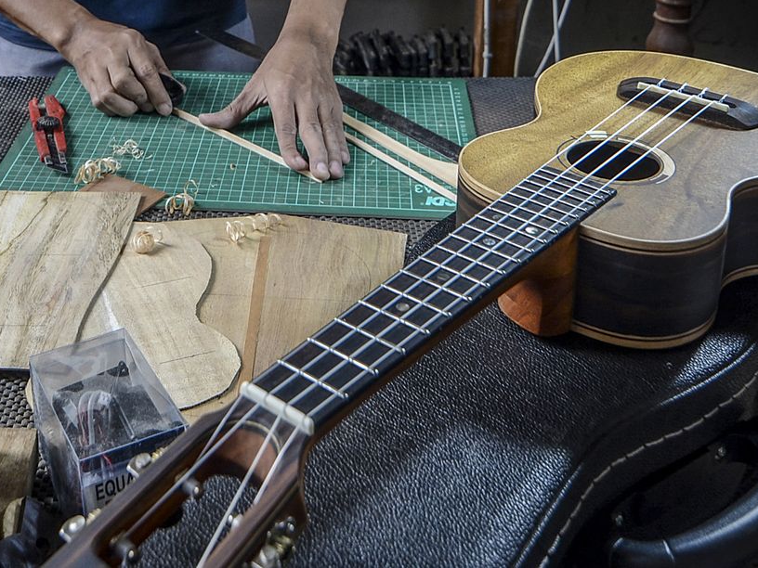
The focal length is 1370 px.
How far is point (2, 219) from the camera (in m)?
1.062
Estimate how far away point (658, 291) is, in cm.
83.9
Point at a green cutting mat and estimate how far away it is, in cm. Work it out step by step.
Location: (238, 163)
Opposite edges: (10, 151), (463, 144)
Size in pixels = sqrt((463 - 10)**2 + (151 - 144)**2) = 453 px
Physical size ~ 39.5 cm
Distance = focal length * physical size / size in pixels = 1370 * 39.5 / 453 = 119.5 cm
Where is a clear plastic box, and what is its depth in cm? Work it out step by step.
Location: (98, 417)
Opposite edges: (84, 512), (110, 333)
Size in pixels = sqrt((110 - 84)**2 + (512 - 333)**2) = 181 px
Physical size ~ 10.6 cm
Distance = focal length * physical size / size in pixels = 1370 * 10.6 / 181 = 80.2 cm
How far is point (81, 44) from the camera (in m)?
1.313
